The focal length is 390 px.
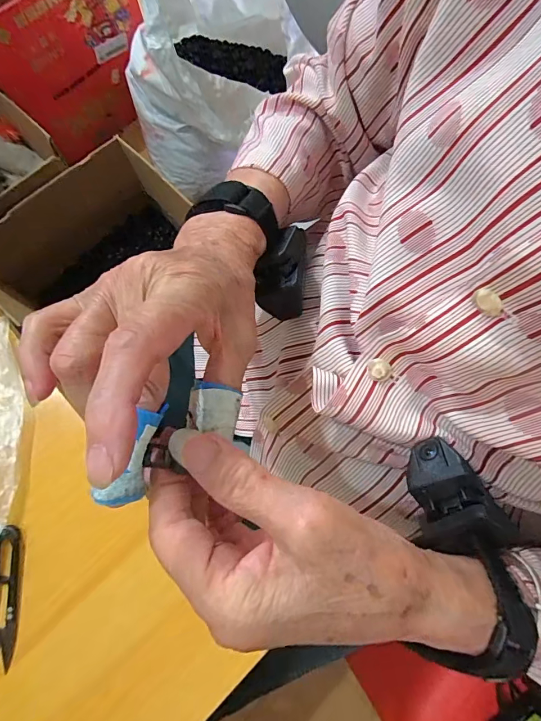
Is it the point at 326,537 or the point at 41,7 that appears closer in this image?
the point at 326,537

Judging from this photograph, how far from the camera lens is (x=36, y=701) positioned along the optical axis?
32.3 centimetres

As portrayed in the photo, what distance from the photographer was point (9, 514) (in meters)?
0.337

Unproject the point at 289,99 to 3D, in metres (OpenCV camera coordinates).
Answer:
(0.015, -0.196, 0.278)

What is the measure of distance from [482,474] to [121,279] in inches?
8.42

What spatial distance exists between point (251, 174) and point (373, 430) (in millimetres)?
182

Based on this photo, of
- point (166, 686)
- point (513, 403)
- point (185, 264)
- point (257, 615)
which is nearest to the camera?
point (257, 615)

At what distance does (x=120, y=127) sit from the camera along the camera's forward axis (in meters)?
0.949

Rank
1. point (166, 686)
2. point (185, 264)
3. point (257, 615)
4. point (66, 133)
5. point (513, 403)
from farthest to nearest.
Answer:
1. point (66, 133)
2. point (166, 686)
3. point (513, 403)
4. point (185, 264)
5. point (257, 615)

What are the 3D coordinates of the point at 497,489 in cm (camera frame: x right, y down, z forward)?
(13.0, 7.3, 22.3)

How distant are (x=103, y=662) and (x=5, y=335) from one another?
0.286m

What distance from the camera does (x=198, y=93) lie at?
0.418 m

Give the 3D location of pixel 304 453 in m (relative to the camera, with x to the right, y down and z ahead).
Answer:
(0.024, 0.064, 0.276)

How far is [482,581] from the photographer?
6.97 inches

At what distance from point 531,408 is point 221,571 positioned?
157 millimetres

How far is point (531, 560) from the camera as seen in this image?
0.721 feet

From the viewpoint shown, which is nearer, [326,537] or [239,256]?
[326,537]

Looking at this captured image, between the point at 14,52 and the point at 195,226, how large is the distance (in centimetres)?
78.8

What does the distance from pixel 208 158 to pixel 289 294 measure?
0.661 m

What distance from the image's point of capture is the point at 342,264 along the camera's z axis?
0.840ft

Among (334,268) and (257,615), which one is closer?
(257,615)

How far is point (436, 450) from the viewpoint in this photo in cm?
21.6

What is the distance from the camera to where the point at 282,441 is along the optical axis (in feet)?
0.942
